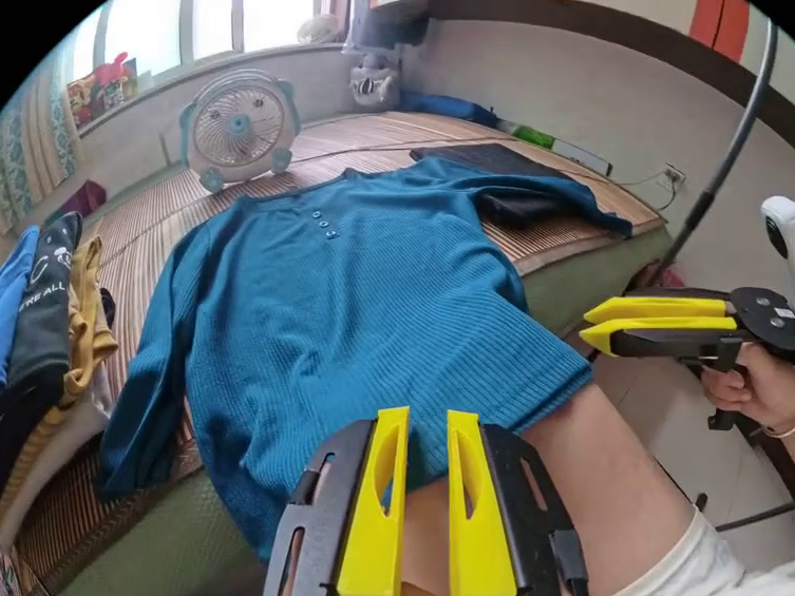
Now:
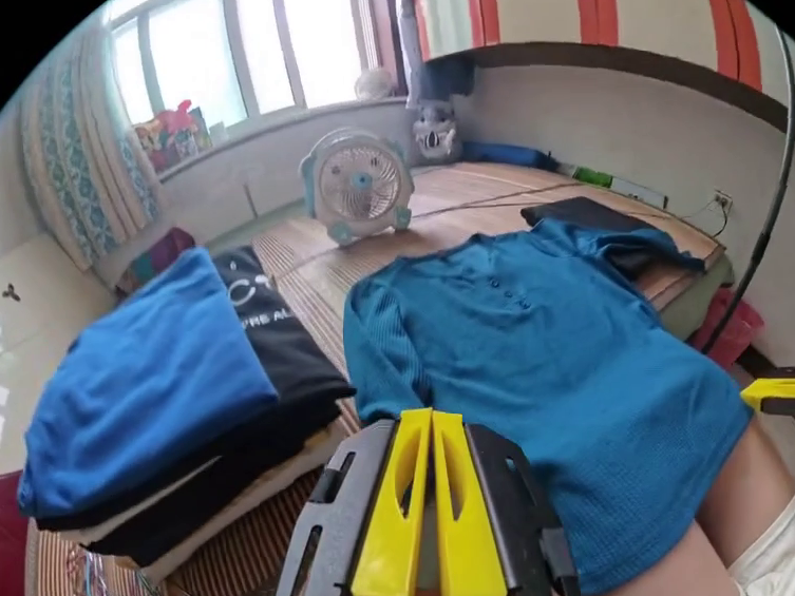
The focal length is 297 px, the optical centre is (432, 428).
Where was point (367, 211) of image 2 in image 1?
[246, 155]
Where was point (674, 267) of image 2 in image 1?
[586, 224]
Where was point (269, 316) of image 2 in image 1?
[41, 294]
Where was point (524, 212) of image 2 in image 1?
[413, 152]
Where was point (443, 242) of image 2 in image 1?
[309, 181]
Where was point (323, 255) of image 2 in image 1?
[194, 203]
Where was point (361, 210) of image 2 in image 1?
[239, 154]
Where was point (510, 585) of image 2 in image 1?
on the gripper
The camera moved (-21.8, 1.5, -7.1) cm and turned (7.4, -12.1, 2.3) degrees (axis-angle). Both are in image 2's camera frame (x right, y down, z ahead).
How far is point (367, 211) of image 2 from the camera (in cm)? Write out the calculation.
Same point in image 1: (246, 155)
Lens distortion: too large to triangulate
Estimated depth ~ 75.2 cm
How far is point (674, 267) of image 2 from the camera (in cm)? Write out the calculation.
Same point in image 1: (586, 224)
Lens distortion: too large to triangulate
Estimated depth ~ 62.1 cm
